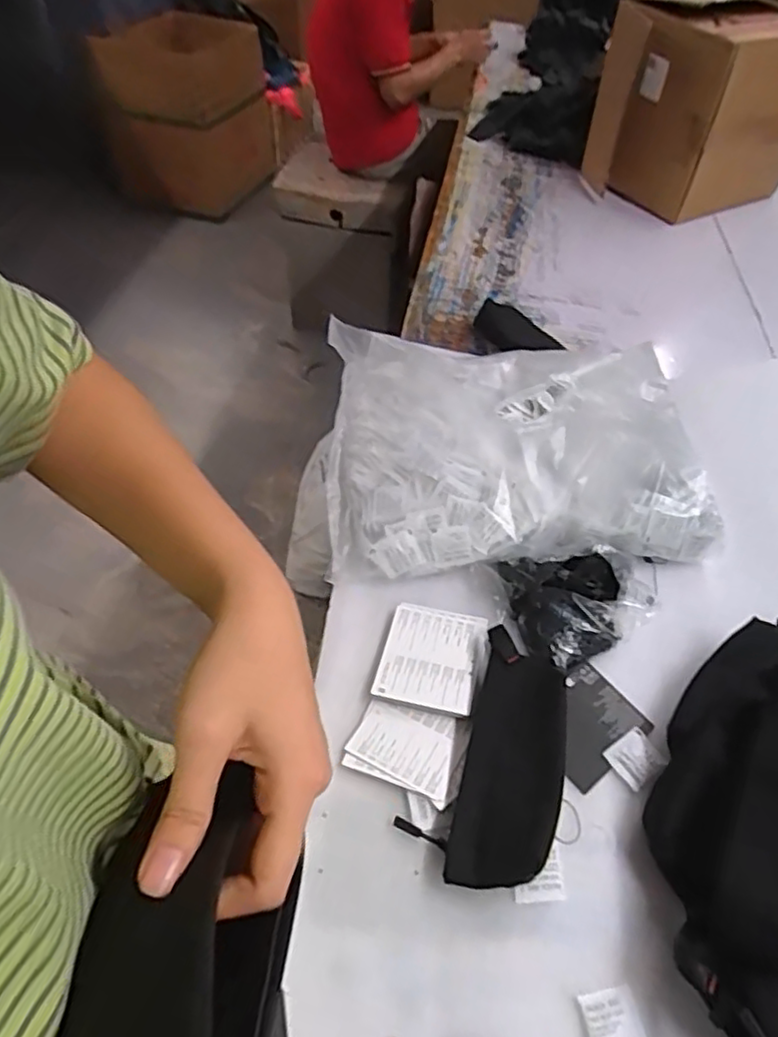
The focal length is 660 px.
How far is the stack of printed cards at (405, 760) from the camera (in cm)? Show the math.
Edge pixels: (346, 743), (456, 793)
Real span ≈ 10.3 cm
Apparent span = √((456 − 346)² + (793 − 743)²) = 121 px
Distance from the camera = focal length × real span ÷ apparent span = 660 × 10.3 ÷ 121 = 56.2 cm
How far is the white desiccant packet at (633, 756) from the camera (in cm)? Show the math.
Edge pixels: (615, 741), (652, 780)
Real span ≈ 4.8 cm
Apparent span = √((652 − 615)² + (780 − 741)²) = 54 px
Distance from the camera = focal length × real span ÷ apparent span = 660 × 4.8 ÷ 54 = 58.7 cm
